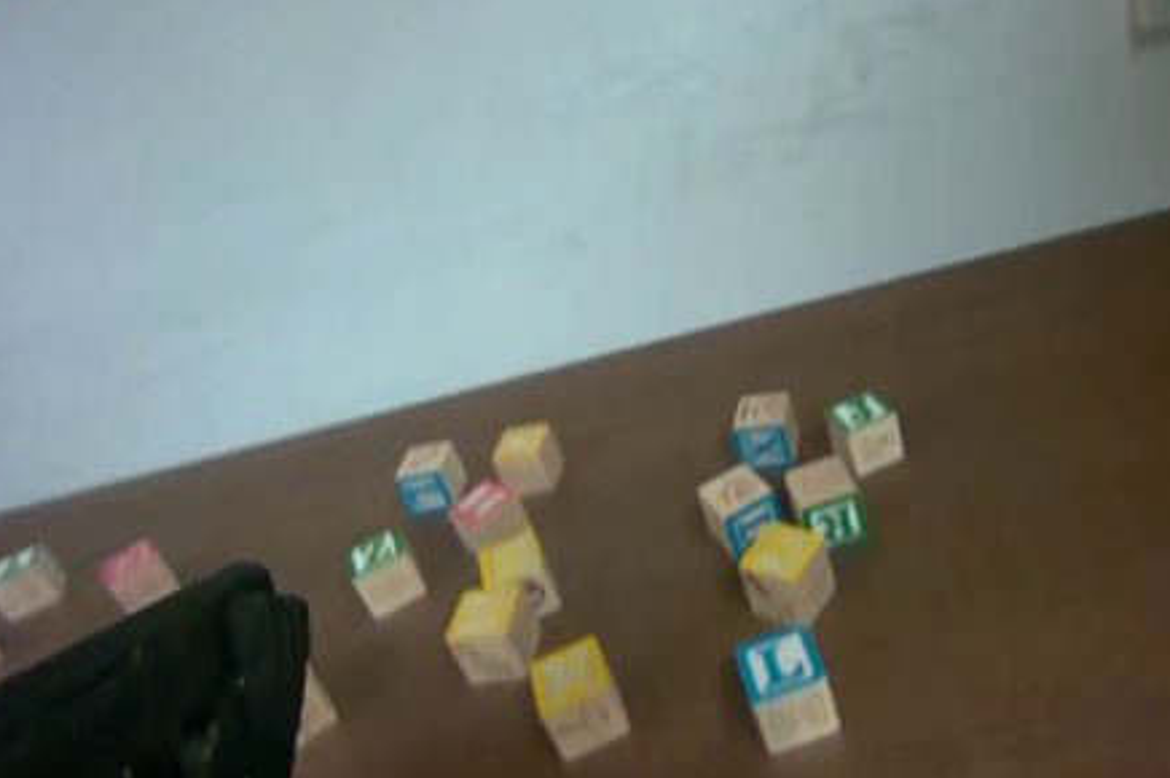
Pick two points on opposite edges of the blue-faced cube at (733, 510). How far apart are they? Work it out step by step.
Physical size: about 3.6 cm
Edges: (711, 529), (765, 484)
Apparent size = sqrt((765 - 711)^2 + (529 - 484)^2) = 70 px
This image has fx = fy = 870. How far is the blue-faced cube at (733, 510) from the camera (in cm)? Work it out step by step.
Depth = focal length * physical size / apparent size = 870 * 3.6 / 70 = 44.7 cm
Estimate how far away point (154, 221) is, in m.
0.629
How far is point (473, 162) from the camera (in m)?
0.629
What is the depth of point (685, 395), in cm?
61.5
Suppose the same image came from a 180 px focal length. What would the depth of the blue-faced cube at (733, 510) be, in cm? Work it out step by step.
Depth = focal length * physical size / apparent size = 180 * 3.6 / 70 = 9.3 cm
